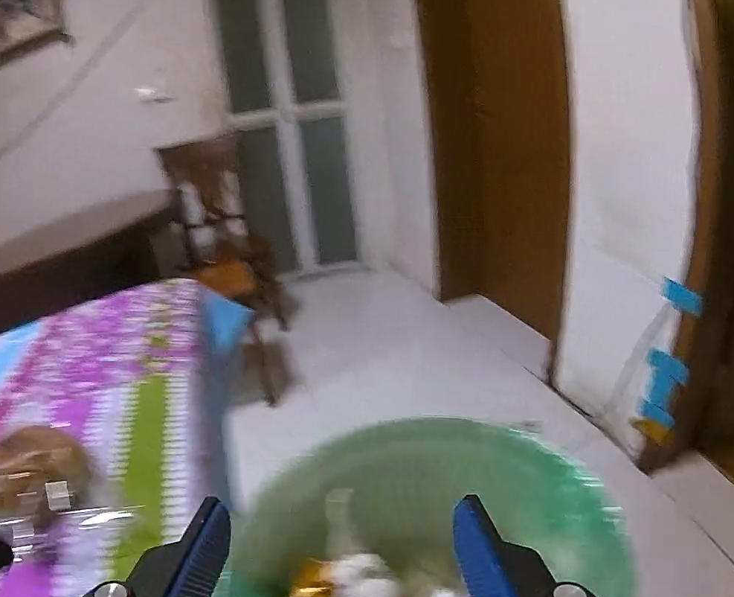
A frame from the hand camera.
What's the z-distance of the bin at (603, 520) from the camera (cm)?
23 cm.

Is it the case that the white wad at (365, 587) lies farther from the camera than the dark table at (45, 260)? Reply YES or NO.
NO.

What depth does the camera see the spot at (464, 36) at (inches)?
72 in.

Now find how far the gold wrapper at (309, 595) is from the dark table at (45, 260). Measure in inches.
50 in.

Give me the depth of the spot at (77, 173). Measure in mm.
2016 mm.

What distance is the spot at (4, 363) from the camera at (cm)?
50 cm.

